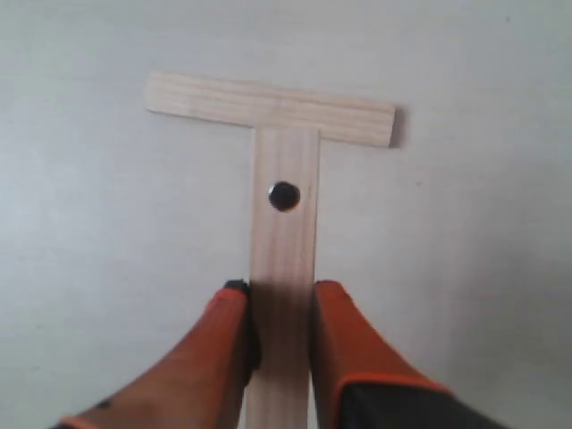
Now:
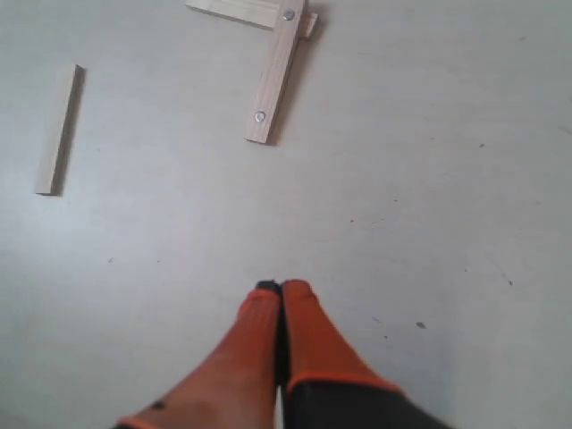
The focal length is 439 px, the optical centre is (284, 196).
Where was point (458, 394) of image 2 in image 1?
out of view
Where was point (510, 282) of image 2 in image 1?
out of view
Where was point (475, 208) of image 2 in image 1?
out of view
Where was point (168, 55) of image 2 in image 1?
[120, 192]
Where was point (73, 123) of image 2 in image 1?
out of view
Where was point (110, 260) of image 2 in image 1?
out of view
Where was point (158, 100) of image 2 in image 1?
[116, 276]
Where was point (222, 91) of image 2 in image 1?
[235, 260]
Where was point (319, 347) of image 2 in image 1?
on the gripper
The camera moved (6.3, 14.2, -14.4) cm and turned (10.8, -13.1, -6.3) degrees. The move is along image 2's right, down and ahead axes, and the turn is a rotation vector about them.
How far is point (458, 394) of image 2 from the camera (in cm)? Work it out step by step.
In image 1: out of view, so can't triangulate
Depth by eye ~ 24.3 cm
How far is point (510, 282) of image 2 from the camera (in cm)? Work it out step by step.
In image 1: out of view, so can't triangulate
Depth by eye ~ 24.6 cm
